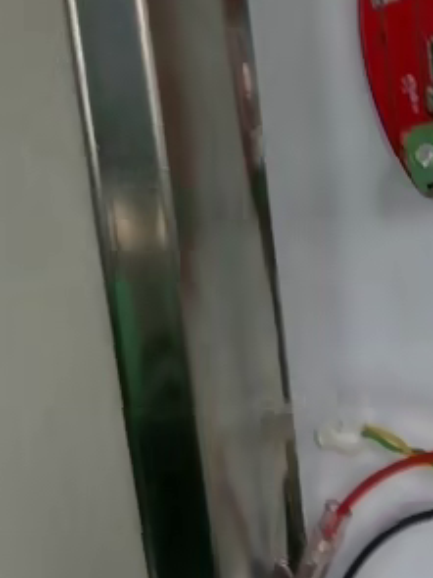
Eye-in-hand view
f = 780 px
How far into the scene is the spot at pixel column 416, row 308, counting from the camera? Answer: Around 5.3 inches.
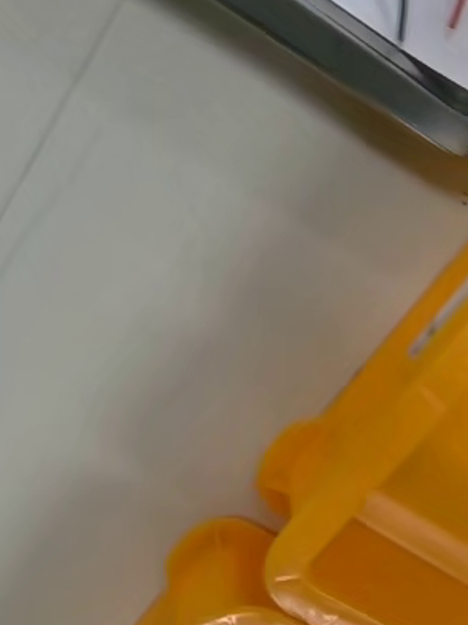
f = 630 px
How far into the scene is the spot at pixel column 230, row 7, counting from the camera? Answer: Around 8.3 inches.
